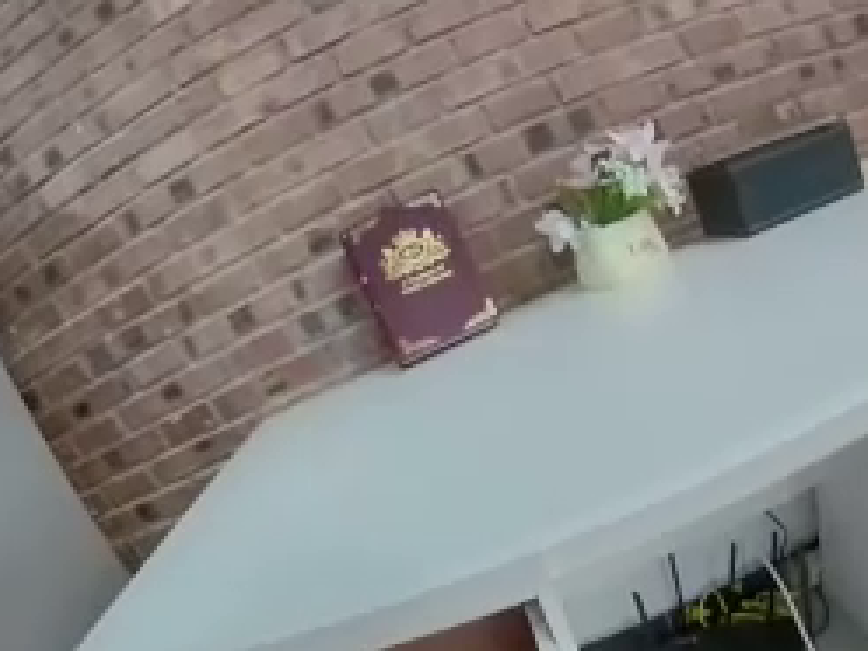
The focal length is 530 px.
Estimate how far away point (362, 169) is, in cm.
78.5
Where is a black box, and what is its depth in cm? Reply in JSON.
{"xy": [799, 173], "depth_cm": 52.9}
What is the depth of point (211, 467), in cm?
94.2
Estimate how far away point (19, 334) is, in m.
0.890
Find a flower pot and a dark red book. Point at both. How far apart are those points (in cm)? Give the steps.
Flower pot: pixel (621, 253), depth ~ 63.5 cm
Dark red book: pixel (425, 292), depth ~ 73.2 cm
Gap in the image plane ~ 25.1 cm
Depth gap = 73.2 - 63.5 = 9.7 cm
Distance = sqrt(gap in the image plane**2 + depth gap**2) = sqrt(25.1**2 + 9.7**2) = 26.9 cm
